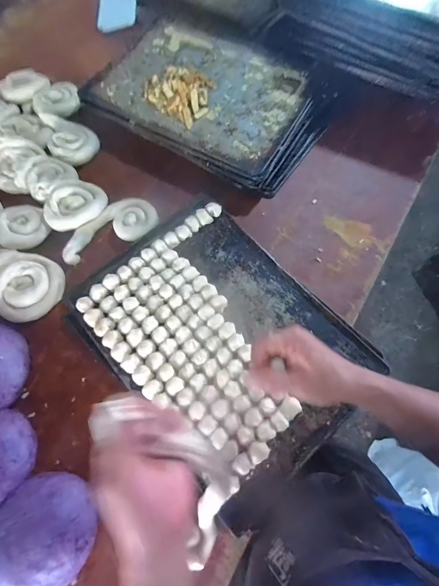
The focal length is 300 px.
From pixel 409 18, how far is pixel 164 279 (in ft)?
2.22

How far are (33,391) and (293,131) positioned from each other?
687 millimetres

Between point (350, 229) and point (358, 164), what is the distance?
18.5cm

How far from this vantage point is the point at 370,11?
0.60 m

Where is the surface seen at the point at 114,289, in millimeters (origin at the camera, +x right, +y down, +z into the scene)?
(-179, -5, 513)

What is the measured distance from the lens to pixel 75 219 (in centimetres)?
58.6

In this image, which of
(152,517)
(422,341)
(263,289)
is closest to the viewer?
(152,517)

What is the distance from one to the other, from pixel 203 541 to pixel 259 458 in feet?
0.42

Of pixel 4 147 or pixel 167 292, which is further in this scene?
pixel 4 147

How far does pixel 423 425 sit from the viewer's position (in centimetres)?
32.0

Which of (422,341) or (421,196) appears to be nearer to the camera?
(422,341)

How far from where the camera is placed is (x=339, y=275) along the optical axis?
569 mm

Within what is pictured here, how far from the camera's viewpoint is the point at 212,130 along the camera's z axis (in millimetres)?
615

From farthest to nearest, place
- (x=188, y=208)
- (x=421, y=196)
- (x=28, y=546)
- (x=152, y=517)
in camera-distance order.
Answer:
1. (x=421, y=196)
2. (x=188, y=208)
3. (x=28, y=546)
4. (x=152, y=517)

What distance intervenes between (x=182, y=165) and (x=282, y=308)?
37.6 centimetres

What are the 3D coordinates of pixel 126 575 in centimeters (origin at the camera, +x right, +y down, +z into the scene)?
(-7.5, 22.7, 24.1)

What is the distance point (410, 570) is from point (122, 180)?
0.71 meters

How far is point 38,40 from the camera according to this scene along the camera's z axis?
2.744 feet

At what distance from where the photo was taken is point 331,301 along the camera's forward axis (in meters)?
0.55

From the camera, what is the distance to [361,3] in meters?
0.60

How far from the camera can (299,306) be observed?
1.698 feet

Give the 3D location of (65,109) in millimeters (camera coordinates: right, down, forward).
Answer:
(-364, -435, 710)

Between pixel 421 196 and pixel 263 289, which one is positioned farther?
pixel 421 196
